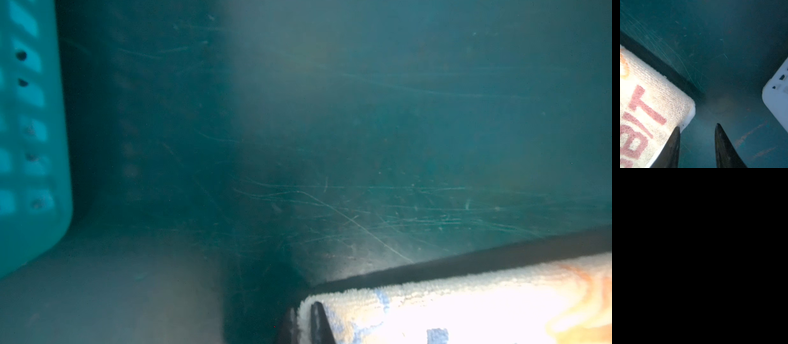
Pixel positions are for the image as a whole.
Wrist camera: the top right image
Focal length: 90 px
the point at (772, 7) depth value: 99 mm
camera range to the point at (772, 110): 113 mm
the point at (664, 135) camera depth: 97 mm
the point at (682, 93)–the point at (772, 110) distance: 99 mm
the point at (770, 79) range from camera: 126 mm
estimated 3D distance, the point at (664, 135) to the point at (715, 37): 109 mm
